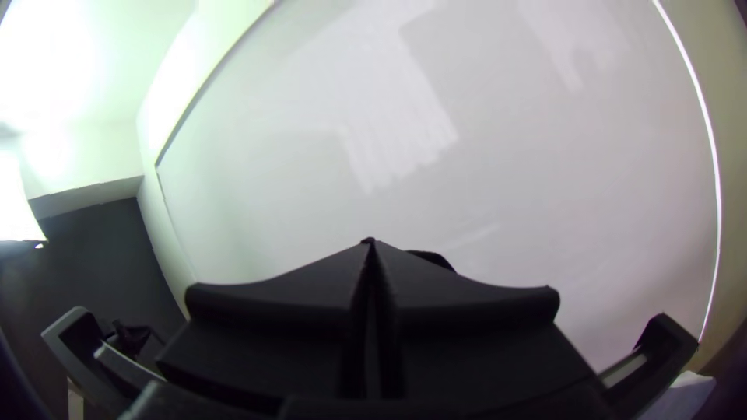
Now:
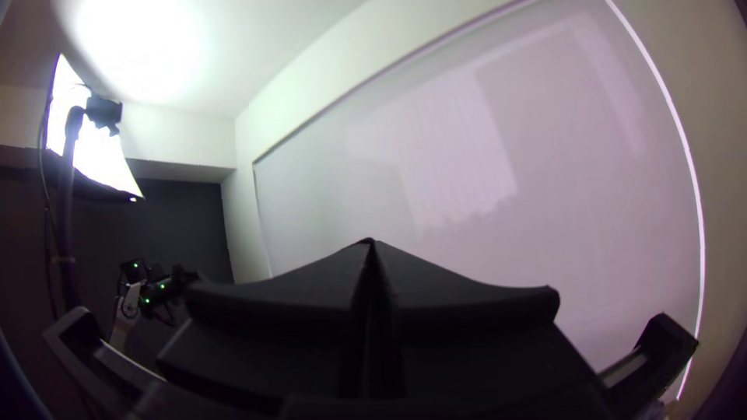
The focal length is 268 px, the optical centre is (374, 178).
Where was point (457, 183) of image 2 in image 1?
[385, 135]
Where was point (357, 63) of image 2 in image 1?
[238, 11]
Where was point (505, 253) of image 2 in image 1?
[475, 227]
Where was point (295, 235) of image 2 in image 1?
[208, 241]
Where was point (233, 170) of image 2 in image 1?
[142, 177]
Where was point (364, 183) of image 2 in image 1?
[262, 160]
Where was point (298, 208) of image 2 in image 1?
[203, 209]
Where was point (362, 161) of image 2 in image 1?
[254, 132]
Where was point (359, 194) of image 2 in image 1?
[259, 177]
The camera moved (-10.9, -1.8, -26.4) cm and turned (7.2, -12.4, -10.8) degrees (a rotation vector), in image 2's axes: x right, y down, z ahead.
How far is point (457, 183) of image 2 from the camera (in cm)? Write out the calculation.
Same point in image 1: (385, 135)
Lens distortion: small
With the camera's turn undone = (385, 135) rotated by (-7.2, 12.4, 10.8) degrees = (449, 177)
Disparity in x = 449 - 457 = -8 px, too small to triangulate
Depth ≈ 79.5 cm
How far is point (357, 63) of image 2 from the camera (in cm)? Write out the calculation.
Same point in image 1: (238, 11)
Lens distortion: too large to triangulate
Depth ≈ 103.5 cm
